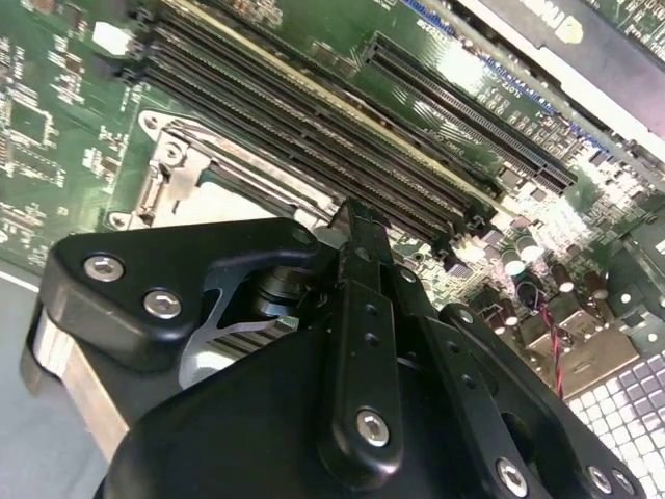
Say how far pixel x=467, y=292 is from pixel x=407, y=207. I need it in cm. About 5.7cm.
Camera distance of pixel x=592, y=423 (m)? About 0.169m.
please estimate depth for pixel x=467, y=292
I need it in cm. About 19.8cm.
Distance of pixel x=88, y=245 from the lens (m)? About 0.073m.
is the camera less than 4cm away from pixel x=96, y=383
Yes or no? No.
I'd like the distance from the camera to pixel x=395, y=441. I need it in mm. About 62mm.
